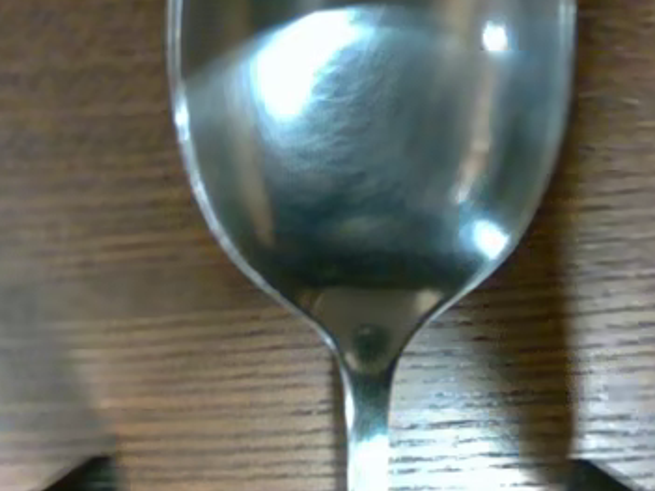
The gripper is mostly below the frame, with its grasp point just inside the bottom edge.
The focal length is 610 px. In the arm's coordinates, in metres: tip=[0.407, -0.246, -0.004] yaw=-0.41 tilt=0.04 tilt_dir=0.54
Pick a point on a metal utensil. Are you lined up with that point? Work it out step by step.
Metal utensil: pixel (370, 43)
Going straight down, the gripper lands at: (332, 473)
Gap right in the image ≈ 0.004 m
Gap up in the image ≈ 0.066 m
Image right, in the arm's axes = (cos(yaw), sin(yaw)) = (cos(-0.41), sin(-0.41)) = (0.917, -0.399)
Image up, in the arm's axes = (-sin(yaw), cos(yaw)) = (0.399, 0.917)
Move = gap right × image right + gap up × image up = 0.004 × (0.917, -0.399) + 0.066 × (0.399, 0.917) = (0.030, 0.059) m
New position = tip + move = (0.407, -0.246) + (0.030, 0.059) = (0.437, -0.187) m
Distance to move = √(0.030² + 0.059²) = 0.066 m
Lined up (within 0.02 m)? 0.066 ≥ 0.02, so no
